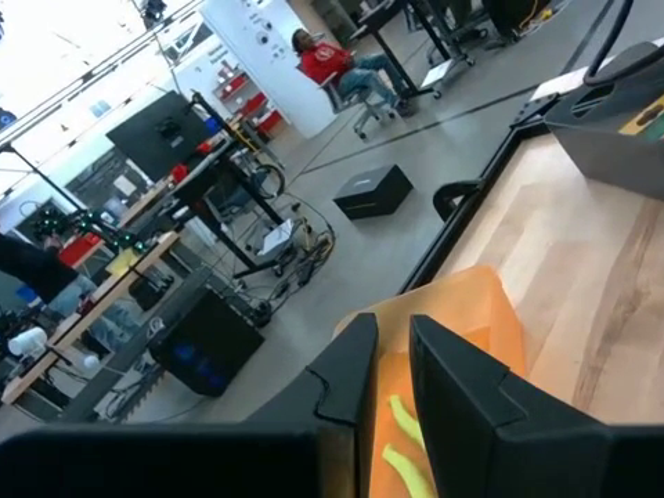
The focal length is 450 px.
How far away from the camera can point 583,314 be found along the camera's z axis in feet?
1.209

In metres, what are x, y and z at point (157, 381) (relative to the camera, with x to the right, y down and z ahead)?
(-1.114, 0.845, 2.890)

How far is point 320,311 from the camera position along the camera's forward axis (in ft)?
8.544

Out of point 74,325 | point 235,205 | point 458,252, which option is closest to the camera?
point 458,252

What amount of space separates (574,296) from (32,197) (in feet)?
15.877

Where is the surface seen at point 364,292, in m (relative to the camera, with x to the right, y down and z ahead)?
(0.178, 0.235, 2.413)

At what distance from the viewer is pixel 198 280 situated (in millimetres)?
2793

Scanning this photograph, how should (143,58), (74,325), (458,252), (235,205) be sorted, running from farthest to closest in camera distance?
(143,58), (235,205), (74,325), (458,252)

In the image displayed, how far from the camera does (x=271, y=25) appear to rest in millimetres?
5246

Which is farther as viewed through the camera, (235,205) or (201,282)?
(235,205)

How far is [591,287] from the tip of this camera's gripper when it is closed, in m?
0.349

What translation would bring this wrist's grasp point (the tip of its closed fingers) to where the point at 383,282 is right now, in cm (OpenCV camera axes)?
(26.0, 15.9, 224.1)

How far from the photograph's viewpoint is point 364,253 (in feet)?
9.086

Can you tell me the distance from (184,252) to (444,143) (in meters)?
1.973

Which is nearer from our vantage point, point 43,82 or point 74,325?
point 74,325

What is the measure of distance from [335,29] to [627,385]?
584.5 cm

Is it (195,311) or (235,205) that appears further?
(235,205)

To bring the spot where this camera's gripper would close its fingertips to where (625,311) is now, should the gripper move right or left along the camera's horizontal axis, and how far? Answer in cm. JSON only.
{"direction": "right", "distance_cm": 21.9}

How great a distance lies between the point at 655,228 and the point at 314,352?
6.671ft

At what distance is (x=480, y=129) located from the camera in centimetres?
298.8

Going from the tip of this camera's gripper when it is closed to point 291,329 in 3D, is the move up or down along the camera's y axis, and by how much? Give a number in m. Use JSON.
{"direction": "down", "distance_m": 0.464}

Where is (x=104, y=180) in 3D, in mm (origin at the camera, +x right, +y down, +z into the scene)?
(-2369, -713, 4762)

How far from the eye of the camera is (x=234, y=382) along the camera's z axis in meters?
2.660

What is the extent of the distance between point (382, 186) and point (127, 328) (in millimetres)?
1914

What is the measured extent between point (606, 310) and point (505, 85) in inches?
132.23

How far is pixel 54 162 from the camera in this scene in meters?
4.556

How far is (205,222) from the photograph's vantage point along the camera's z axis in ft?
11.277
